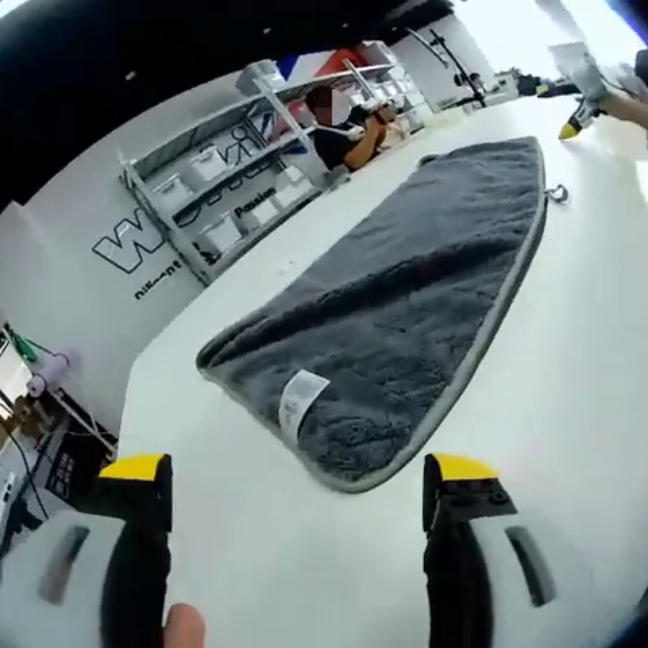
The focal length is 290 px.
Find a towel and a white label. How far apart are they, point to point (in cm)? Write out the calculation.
Towel: at (404, 304), depth: about 23.1 cm
White label: at (301, 401), depth: about 19.6 cm
Gap across the image: about 11.2 cm
Depth gap = 23.1 - 19.6 = 3.5 cm
Distance = sqrt(gap across the image^2 + depth gap^2) = sqrt(11.2^2 + 3.5^2) = 11.7 cm
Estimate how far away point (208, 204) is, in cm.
279.8
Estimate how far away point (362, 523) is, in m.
0.127
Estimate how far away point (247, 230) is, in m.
2.747
